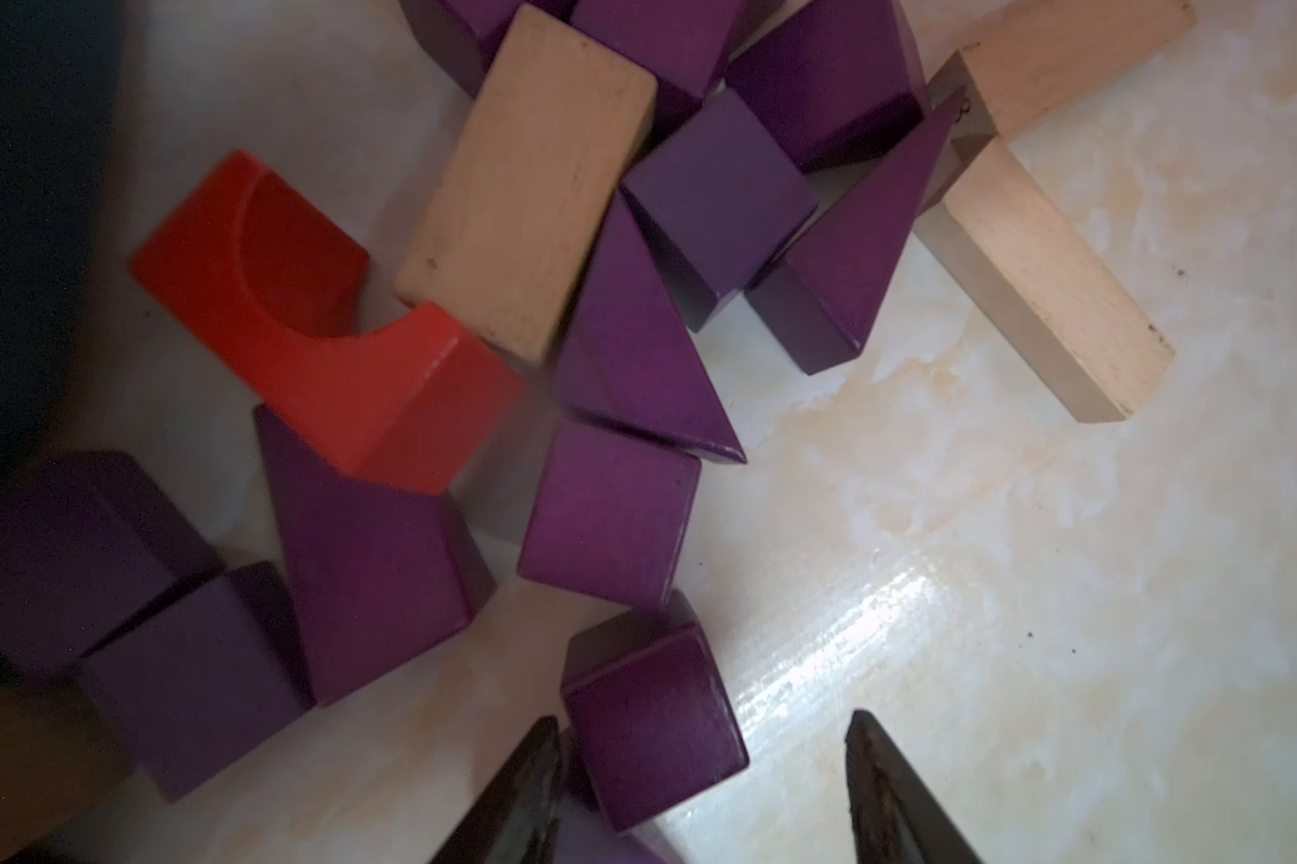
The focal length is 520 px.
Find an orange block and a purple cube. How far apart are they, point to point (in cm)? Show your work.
Orange block: pixel (394, 399), depth ≈ 8.2 cm
Purple cube: pixel (606, 532), depth ≈ 9.9 cm
Difference in the image plane ≈ 3.8 cm
Depth difference = 9.9 - 8.2 = 1.7 cm
Distance = sqrt(difference in the image plane^2 + depth difference^2) = sqrt(3.8^2 + 1.7^2) = 4.2 cm
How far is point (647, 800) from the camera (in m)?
0.099
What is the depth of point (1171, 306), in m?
0.158
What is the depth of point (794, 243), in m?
0.109
